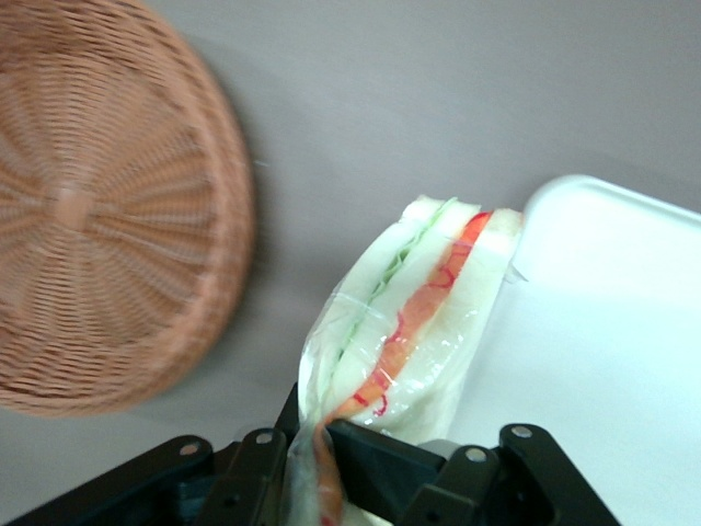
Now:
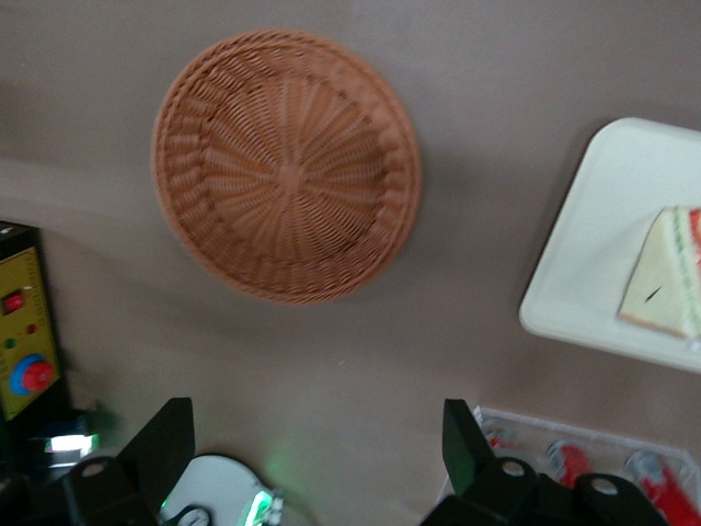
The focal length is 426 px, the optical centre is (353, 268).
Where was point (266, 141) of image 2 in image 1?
[40, 148]
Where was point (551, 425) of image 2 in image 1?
out of view
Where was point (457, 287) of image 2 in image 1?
hidden
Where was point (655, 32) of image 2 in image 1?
[614, 59]
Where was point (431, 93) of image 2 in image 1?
[292, 108]
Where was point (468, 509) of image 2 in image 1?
on the gripper
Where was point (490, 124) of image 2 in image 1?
[377, 164]
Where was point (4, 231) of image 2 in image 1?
out of view
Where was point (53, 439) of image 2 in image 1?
out of view
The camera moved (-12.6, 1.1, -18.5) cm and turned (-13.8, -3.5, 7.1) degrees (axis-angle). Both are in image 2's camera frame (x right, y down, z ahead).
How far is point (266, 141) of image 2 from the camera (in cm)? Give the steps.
Same point in image 1: (40, 148)
Lens distortion: small
Without the rotation = (40, 148) rotated by (13.8, 3.5, -7.1) degrees = (34, 78)
Shift in x = 34 - 266 = -232 px
Pixels from centre = 34 - 353 = -319 px
Depth = (focal length * move right - pixels from centre * move ahead) / shift = (426 * (-12.6) - (-319) * (-18.5)) / (-232) = (-5367.6 - 5901.5) / (-232) = -11269.1 / (-232) = 48.6 cm
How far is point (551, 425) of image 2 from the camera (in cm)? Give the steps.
Same point in image 1: out of view, so can't triangulate
Estimated depth: about 61.1 cm
